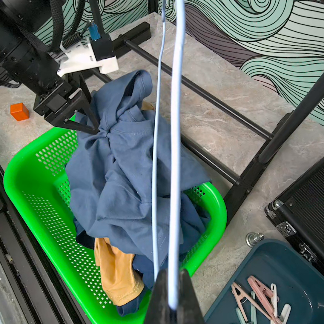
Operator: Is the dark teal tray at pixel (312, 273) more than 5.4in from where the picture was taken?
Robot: yes
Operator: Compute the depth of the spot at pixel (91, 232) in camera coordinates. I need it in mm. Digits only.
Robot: 303
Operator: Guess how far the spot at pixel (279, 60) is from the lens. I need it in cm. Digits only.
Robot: 58.4
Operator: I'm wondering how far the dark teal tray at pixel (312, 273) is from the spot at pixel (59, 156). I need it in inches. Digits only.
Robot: 21.1
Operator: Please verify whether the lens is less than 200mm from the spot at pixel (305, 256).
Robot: no
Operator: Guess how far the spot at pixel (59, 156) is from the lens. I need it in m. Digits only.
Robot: 0.458
